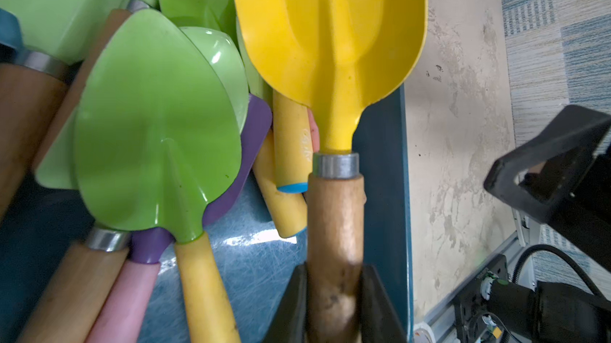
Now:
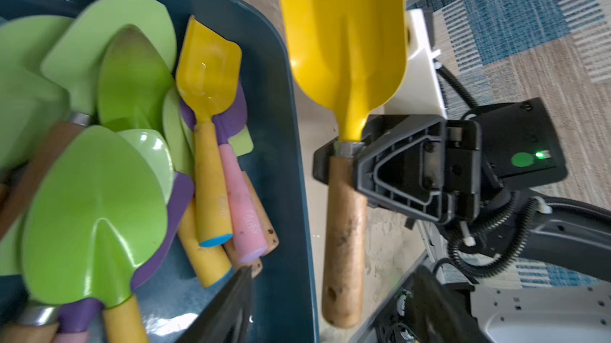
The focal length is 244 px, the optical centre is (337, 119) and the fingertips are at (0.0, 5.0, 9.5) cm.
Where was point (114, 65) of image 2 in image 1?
out of view
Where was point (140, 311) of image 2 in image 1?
[213, 250]
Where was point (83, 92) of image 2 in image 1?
out of view
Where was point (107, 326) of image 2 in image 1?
[179, 262]
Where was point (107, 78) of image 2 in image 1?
out of view
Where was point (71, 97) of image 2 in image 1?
out of view
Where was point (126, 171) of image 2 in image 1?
[192, 82]
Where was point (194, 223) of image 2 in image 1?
[272, 162]
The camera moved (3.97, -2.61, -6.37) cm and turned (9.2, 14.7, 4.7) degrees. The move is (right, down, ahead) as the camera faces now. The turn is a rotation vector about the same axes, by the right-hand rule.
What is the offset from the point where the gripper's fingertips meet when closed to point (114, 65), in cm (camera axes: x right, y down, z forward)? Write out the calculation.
Match in image 1: out of view, so can't triangulate
Estimated depth ≈ 17.9 cm
Right of the camera ≈ -16.4 cm
Down from the camera ≈ -3.7 cm
From the fingertips = (right, down, depth) - fingertips = (-16.4, -3.7, 17.9) - (0.0, 5.0, 9.5) = (-16.4, -8.7, 8.4) cm
If I closed now, would that point be between the fingertips? no
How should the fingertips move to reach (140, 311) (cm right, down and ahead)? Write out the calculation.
Match in image 1: (213, 250)
Lens distortion: small
Corrected for the turn = (213, 250) rotated by (-9.2, -14.7, -4.7) degrees = (113, 358)
Shift in y = 358 - 311 = 47 px
Pixels from centre = 358 - 119 = 239 px
Depth = (focal length · move down - pixels from centre · move ahead) / shift = (244 · (-2.61) - 239 · (-6.37)) / 47 = (-636.84 - (-1522.43)) / 47 = 885.59 / 47 = 18.8 cm
Right of the camera ≈ -15.3 cm
Down from the camera ≈ 14.0 cm
From the fingertips = (right, down, depth) - fingertips = (-15.3, 14.0, 18.8) - (0.0, 5.0, 9.5) = (-15.3, 9.0, 9.3) cm
If I closed now, would that point be between the fingertips? no
